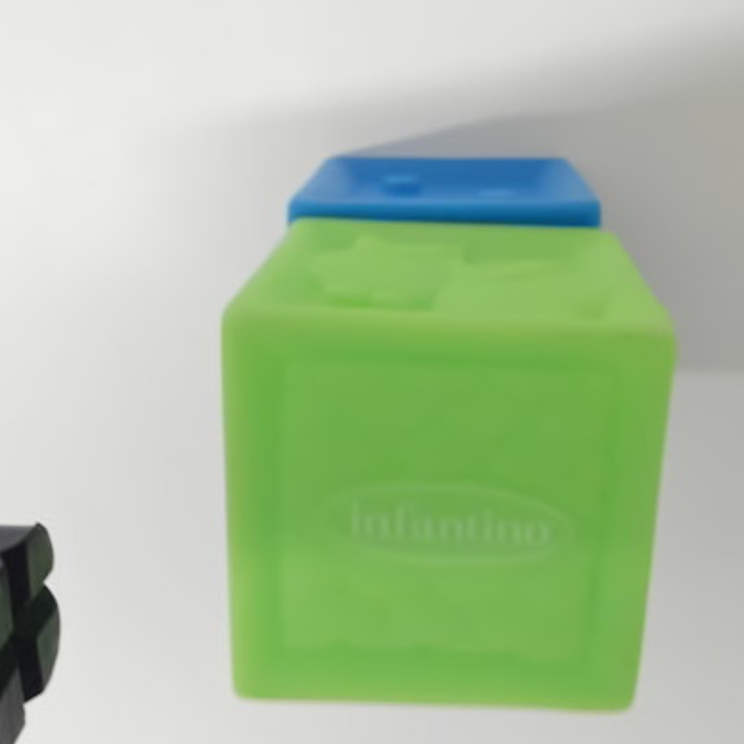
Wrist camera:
1. If a sensor reports each object's distance from the lens in meters, which reading would be lower, the green cube at <446, 393> or the blue cube at <479, 192>?
A. the green cube
B. the blue cube
A. the green cube
2. To bring the camera into contact with one of the blue cube at <479, 192> or the green cube at <446, 393>, which needs less travel?
A. the blue cube
B. the green cube
B. the green cube
3. If this photo were flipped upside down, would the green cube at <446, 393> appear above the blue cube at <479, 192>?
A. no
B. yes
B. yes
